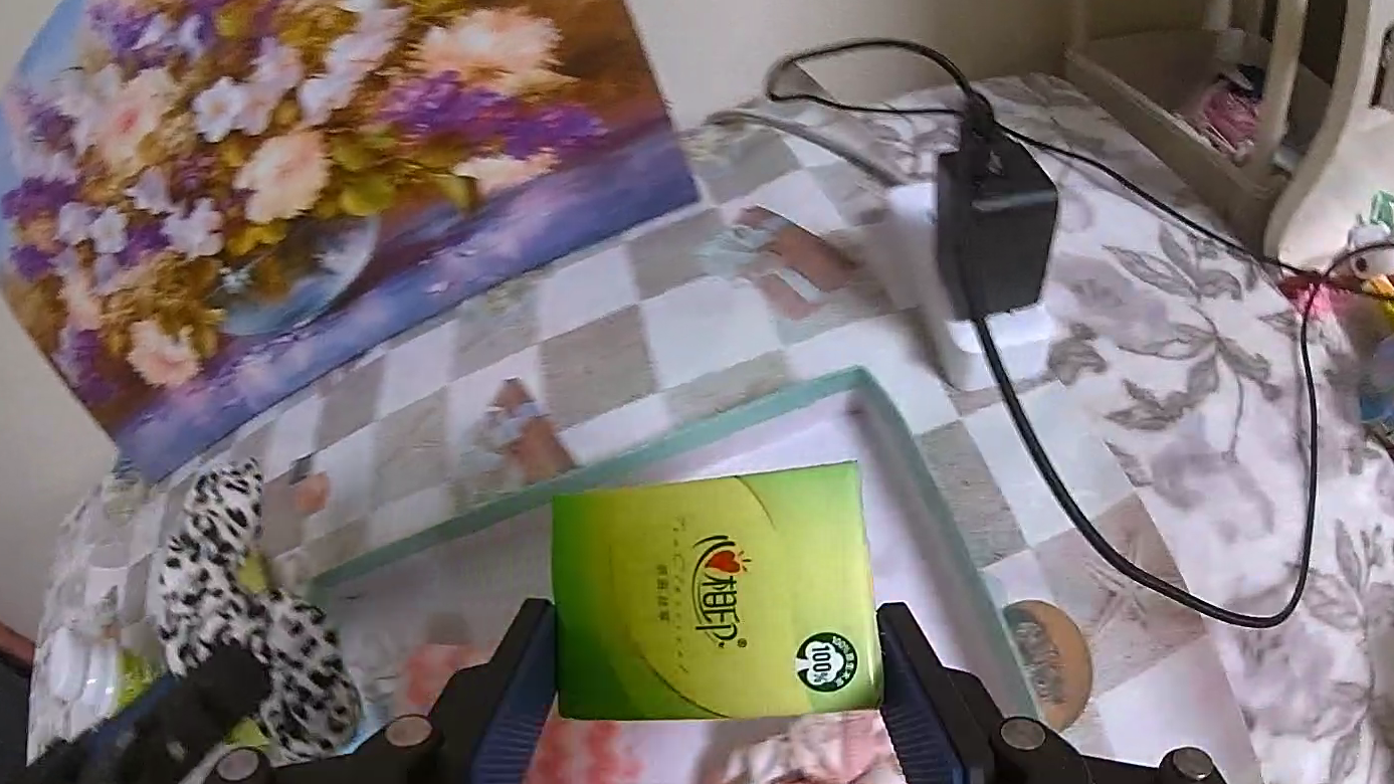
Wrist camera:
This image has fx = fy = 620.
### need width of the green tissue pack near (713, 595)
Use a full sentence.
Width-wise, the green tissue pack near (713, 595) comes in at 5.9 cm.

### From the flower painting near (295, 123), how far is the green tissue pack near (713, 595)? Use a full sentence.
The flower painting near (295, 123) and the green tissue pack near (713, 595) sit about 38.4 cm from each other.

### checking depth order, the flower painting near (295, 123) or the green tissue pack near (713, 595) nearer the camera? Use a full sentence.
In the comparison between the flower painting near (295, 123) and the green tissue pack near (713, 595), the closer to the camera is the green tissue pack.

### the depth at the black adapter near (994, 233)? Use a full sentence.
The black adapter near (994, 233) lies at roughly 19.8 cm from the camera.

